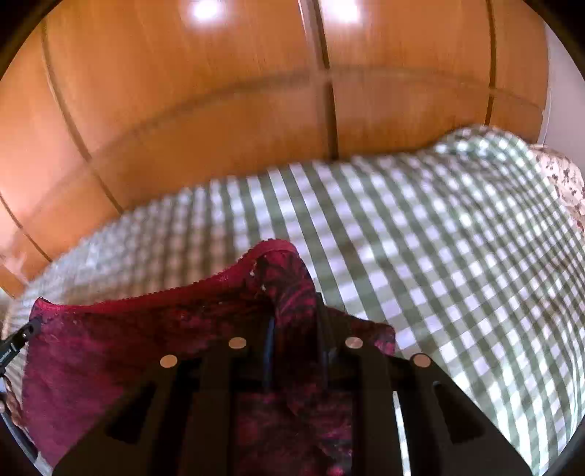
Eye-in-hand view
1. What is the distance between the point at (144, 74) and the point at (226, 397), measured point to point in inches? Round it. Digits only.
14
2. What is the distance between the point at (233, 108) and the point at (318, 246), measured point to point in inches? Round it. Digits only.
9
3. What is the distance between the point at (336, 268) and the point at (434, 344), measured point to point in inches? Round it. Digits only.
5
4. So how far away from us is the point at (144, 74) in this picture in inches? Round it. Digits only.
7
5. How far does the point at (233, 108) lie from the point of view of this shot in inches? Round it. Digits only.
11
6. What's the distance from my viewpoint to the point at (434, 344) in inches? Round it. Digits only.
6
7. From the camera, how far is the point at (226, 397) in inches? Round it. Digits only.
2
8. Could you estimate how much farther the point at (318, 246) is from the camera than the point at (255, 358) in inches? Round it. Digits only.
6
